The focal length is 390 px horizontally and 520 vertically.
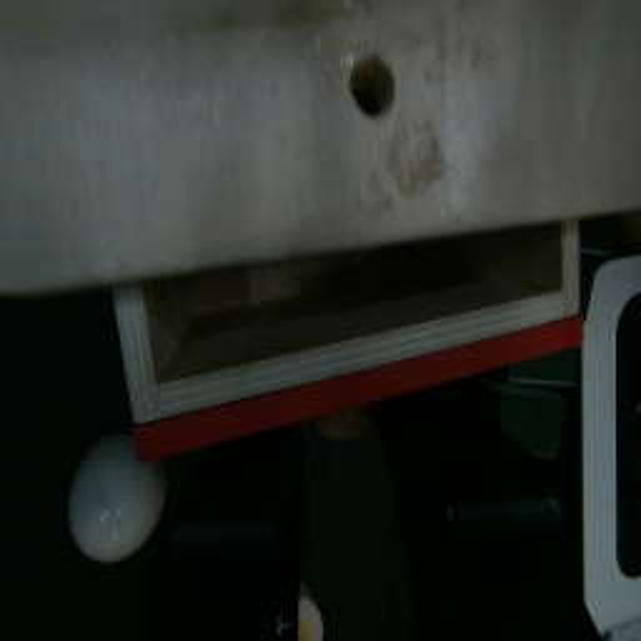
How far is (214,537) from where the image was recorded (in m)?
0.069

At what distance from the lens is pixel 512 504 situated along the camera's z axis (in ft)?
0.231

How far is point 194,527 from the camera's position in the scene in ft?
0.229

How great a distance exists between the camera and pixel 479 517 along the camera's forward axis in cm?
7.0
